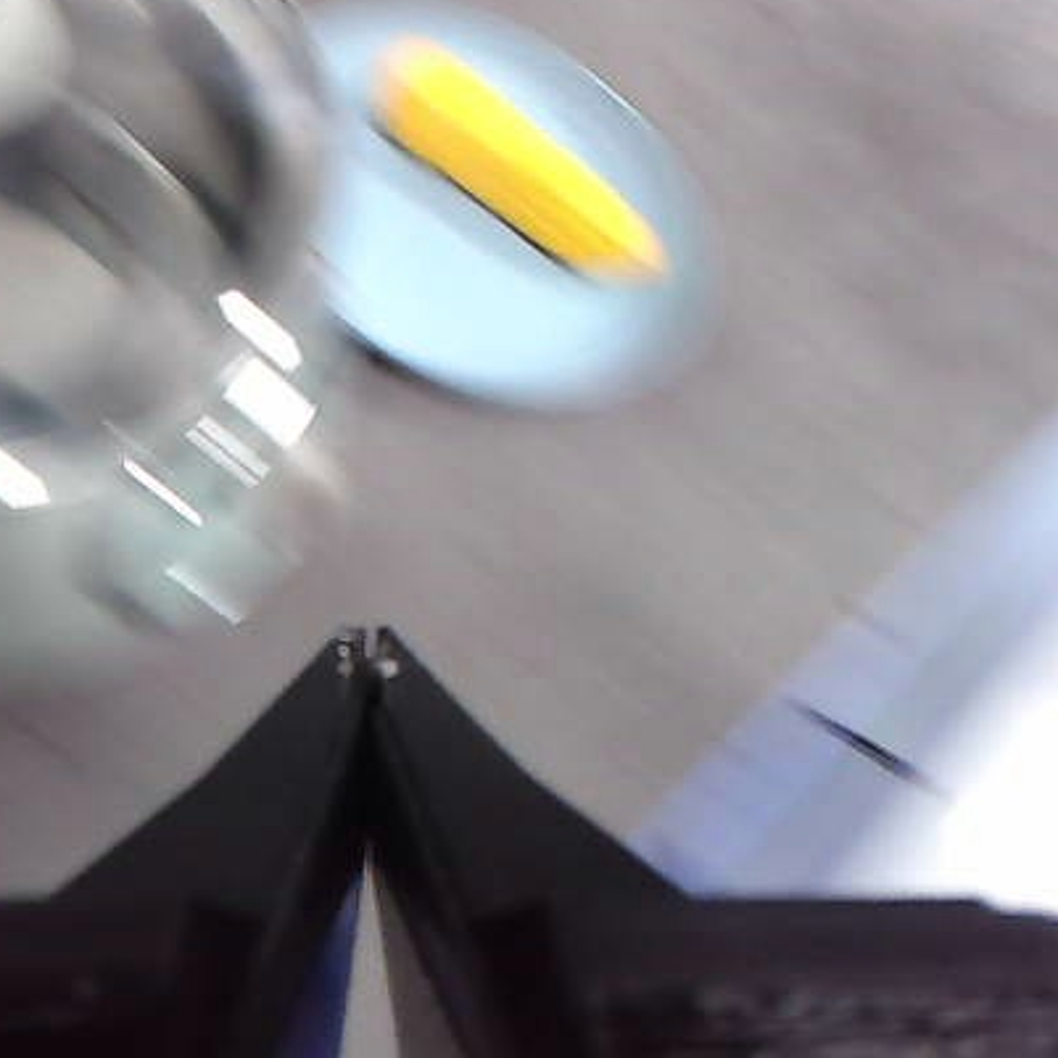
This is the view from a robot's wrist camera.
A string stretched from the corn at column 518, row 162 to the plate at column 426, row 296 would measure 7.1 cm.
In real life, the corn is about 15.2 cm long.
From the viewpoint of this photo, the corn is 51.2 cm away.
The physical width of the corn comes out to 4.3 cm.
